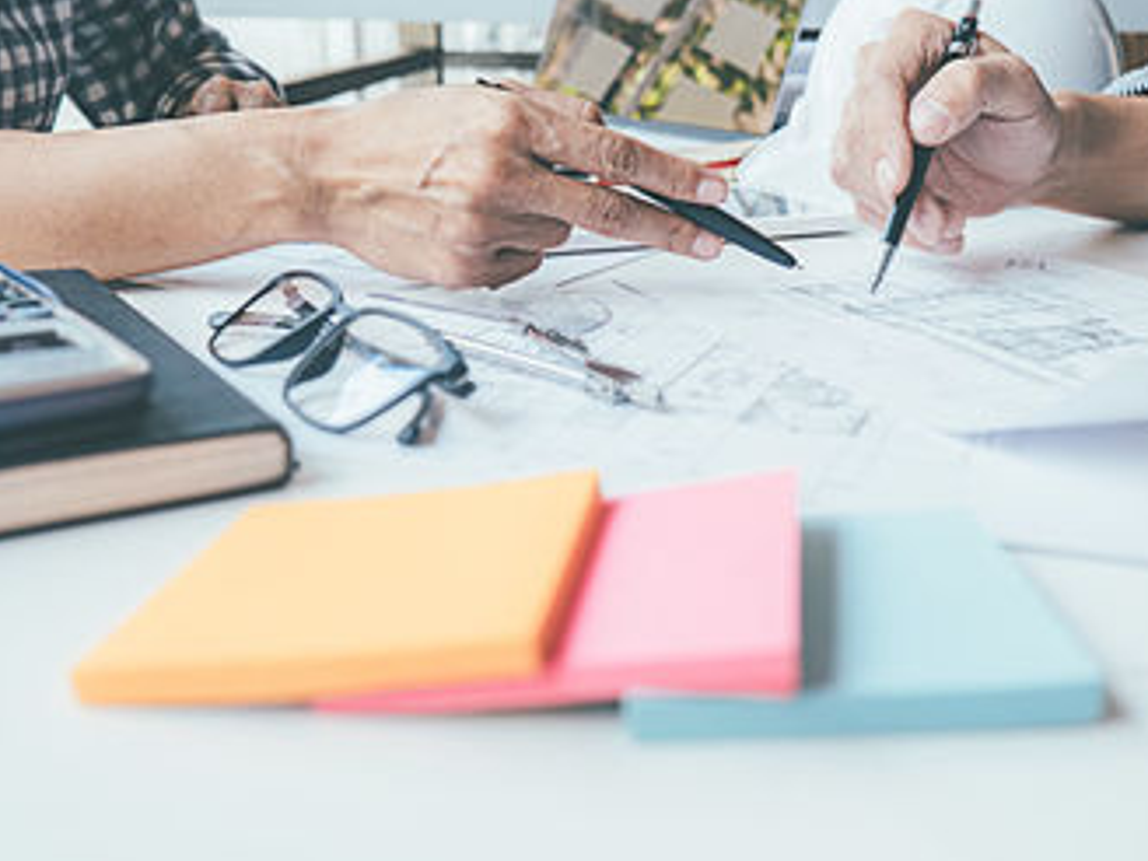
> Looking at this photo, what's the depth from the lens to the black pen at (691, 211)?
60.7 cm
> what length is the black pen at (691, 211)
14.4 cm
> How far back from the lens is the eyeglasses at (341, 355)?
52.9 cm
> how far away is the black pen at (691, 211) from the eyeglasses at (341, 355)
15.4 cm
